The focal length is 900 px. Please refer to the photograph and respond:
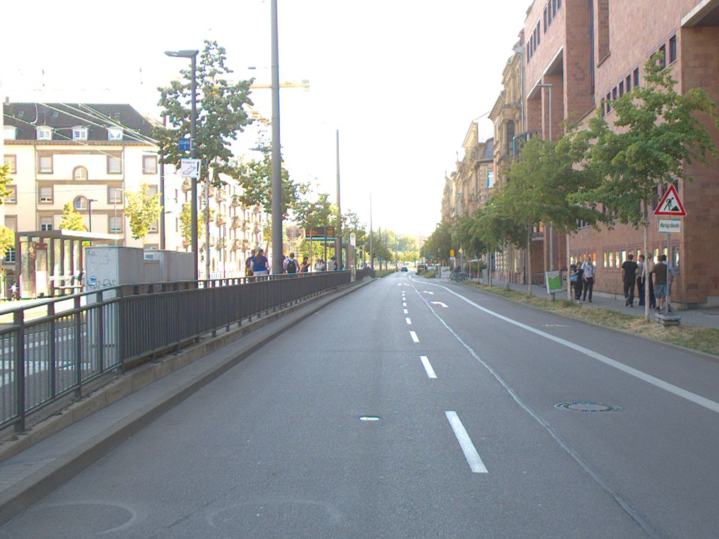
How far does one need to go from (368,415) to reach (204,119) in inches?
427

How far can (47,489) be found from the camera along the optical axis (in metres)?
6.14

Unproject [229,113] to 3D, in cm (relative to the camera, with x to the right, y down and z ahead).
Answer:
(-260, -299, 1836)

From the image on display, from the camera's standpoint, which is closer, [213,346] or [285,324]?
[213,346]

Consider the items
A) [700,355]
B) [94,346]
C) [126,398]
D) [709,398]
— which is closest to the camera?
[94,346]

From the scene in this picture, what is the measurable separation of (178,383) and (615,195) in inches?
590

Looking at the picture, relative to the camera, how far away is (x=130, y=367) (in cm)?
1074

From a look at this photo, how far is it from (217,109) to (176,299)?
21.7ft

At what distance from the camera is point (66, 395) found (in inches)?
331

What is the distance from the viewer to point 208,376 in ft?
39.2

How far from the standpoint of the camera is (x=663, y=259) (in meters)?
27.6

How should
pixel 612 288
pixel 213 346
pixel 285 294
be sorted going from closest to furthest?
pixel 213 346, pixel 285 294, pixel 612 288

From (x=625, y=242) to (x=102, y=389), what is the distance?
96.5 feet

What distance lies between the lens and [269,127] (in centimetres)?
3105

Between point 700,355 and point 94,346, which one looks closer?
point 94,346

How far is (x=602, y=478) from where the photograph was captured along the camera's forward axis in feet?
22.1

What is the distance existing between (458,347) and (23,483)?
12.1m

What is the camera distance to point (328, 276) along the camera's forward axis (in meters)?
43.9

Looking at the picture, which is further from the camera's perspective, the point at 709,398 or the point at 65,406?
the point at 709,398

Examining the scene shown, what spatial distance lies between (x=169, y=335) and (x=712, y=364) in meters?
8.64

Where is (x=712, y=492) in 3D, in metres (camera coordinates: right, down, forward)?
(2.49, 1.50, 6.24)

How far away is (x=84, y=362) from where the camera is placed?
895cm

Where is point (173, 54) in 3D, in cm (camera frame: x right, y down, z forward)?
(-307, -339, 1516)
